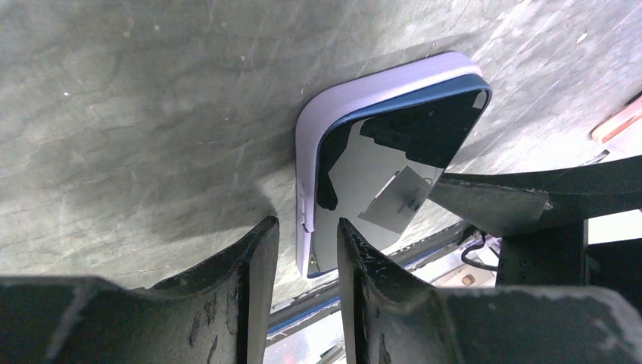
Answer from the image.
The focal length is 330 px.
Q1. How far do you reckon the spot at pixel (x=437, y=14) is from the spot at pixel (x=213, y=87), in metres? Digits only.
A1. 0.074

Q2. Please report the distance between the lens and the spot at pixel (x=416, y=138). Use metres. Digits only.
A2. 0.126

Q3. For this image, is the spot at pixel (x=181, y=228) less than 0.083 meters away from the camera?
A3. Nope

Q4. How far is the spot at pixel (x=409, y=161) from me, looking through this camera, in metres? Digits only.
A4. 0.138

